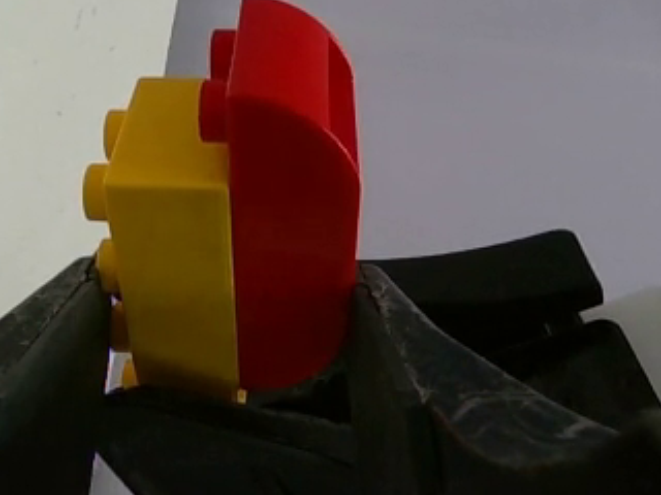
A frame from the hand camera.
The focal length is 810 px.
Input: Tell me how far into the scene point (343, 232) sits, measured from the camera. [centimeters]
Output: Somewhere near 12.6 centimeters.
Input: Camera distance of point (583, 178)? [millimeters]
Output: Close to 756 millimeters.
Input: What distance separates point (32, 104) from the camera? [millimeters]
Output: It's about 509 millimeters away.
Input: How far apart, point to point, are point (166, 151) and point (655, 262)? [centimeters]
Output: That's roughly 70.2 centimeters.
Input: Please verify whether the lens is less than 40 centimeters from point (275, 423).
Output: Yes.
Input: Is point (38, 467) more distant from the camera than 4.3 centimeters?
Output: Yes.
